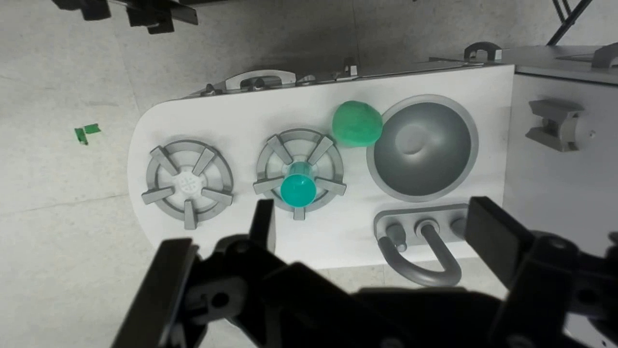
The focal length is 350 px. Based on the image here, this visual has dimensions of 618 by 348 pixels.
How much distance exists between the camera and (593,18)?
91.2 cm

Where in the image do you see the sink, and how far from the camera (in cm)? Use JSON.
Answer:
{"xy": [431, 154], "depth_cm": 55.0}

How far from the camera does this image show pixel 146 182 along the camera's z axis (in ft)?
1.922

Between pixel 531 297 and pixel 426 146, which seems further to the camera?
pixel 426 146

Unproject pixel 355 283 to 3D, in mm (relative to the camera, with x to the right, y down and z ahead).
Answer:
(160, 385, 1261)

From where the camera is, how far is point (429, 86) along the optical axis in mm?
520

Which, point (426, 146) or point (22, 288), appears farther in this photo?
point (22, 288)

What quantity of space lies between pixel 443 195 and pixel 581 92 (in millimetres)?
233

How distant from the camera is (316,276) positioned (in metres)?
0.094

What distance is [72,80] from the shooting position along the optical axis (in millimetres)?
1012

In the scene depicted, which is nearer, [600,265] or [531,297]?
[531,297]

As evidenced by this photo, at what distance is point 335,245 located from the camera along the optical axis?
61.0 cm

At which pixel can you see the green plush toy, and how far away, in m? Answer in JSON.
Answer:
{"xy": [358, 123], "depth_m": 0.492}

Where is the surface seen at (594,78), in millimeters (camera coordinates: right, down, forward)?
(283, -96, 353)

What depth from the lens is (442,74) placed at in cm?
51.3

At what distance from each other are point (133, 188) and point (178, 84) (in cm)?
49.3

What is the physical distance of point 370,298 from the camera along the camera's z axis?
0.299 ft

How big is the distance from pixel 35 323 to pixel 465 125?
1.610m

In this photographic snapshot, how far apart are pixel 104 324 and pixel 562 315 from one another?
61.96 inches
